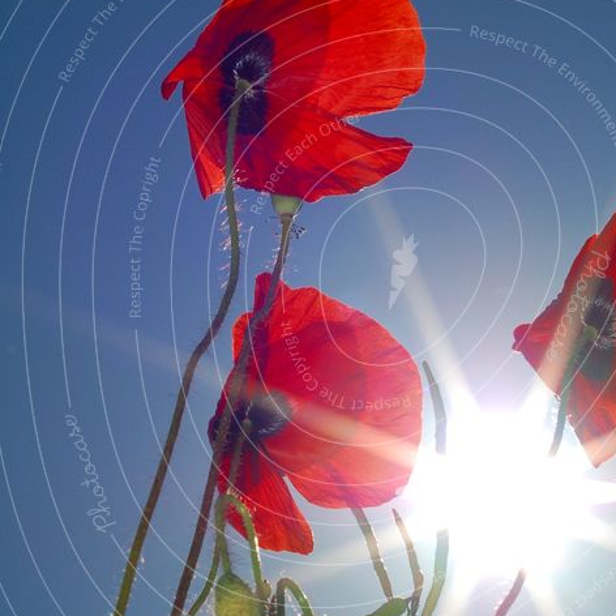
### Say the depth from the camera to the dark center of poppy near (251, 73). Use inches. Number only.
13.7

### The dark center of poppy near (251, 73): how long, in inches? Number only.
1.0

